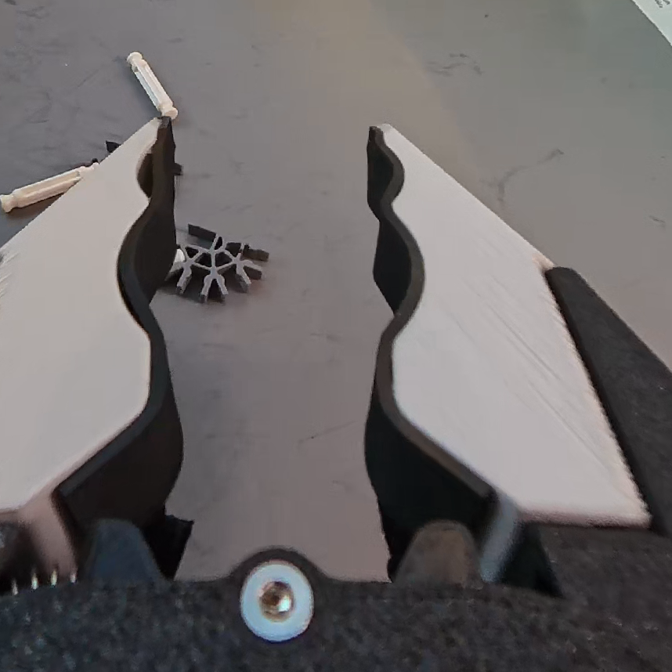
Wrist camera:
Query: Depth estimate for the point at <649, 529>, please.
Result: Maybe 2.8 in.
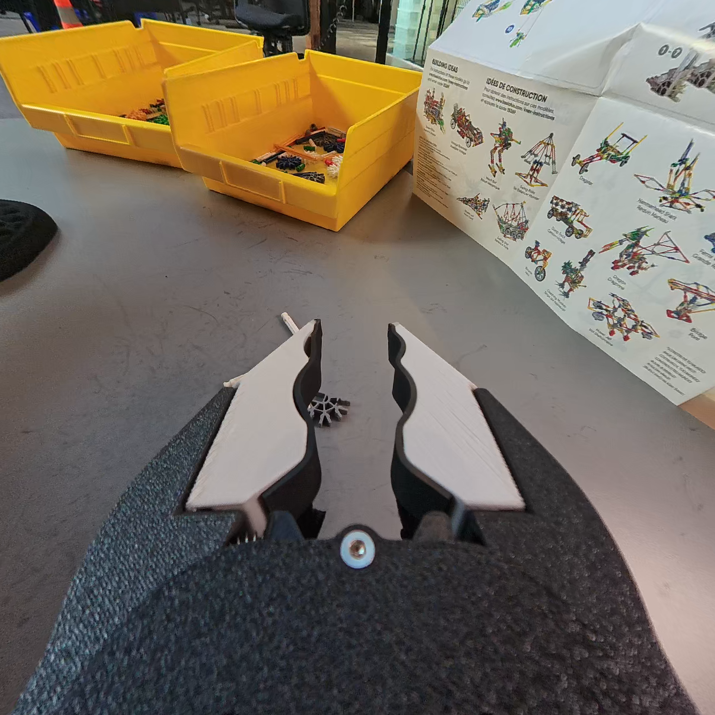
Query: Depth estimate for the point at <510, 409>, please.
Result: Maybe 8.6 in.
